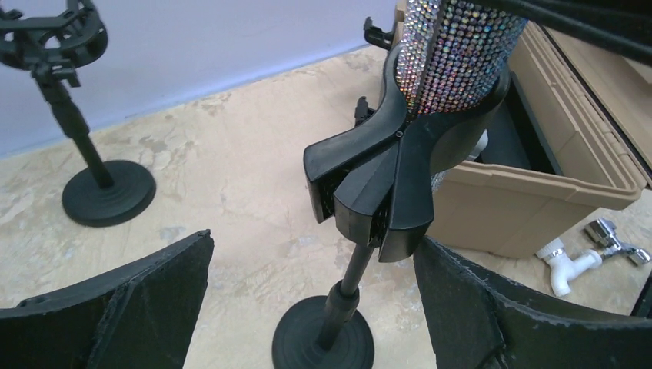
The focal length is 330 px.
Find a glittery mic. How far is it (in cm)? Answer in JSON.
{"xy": [454, 54], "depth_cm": 10.8}
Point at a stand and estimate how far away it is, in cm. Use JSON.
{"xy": [323, 342], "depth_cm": 33.0}
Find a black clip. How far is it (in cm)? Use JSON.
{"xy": [384, 177], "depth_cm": 11.2}
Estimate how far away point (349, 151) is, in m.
0.118
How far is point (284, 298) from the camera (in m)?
0.388
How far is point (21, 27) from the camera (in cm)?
30.6
